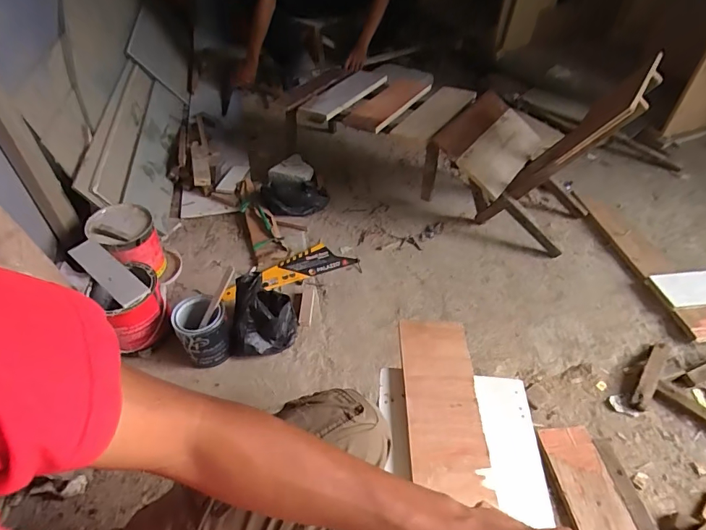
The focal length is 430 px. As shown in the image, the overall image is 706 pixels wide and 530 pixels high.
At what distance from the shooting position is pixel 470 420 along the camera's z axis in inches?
24.22

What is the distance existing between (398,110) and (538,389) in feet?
2.878

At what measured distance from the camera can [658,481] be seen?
83.1 cm

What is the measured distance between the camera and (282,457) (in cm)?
34.5

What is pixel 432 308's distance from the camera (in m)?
1.064

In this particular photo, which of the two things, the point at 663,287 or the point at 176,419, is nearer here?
the point at 176,419

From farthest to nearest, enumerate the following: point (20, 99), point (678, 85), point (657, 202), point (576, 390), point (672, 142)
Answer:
point (678, 85)
point (672, 142)
point (657, 202)
point (20, 99)
point (576, 390)

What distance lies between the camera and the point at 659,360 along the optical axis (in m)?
0.982

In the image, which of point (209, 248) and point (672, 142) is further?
point (672, 142)

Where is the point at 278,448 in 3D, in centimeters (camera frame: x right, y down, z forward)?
(-6.1, 14.7, 34.7)

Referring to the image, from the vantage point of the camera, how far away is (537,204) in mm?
1370

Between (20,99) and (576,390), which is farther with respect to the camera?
(20,99)

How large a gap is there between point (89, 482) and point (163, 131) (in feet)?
3.732

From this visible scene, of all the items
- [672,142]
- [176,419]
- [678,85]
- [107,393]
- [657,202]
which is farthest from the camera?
[678,85]

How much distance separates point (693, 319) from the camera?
103.3cm

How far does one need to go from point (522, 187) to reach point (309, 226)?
59.0 centimetres

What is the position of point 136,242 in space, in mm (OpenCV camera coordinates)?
(-512, -54, 1003)

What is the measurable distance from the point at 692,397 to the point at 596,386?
197 millimetres

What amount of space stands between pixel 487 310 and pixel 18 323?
3.210 feet

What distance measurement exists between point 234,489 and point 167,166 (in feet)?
4.214

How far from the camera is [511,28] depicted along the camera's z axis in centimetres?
215.9

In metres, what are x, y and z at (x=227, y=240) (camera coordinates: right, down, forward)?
(-0.362, -0.072, 1.232)

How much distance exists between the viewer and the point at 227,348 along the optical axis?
3.032 feet
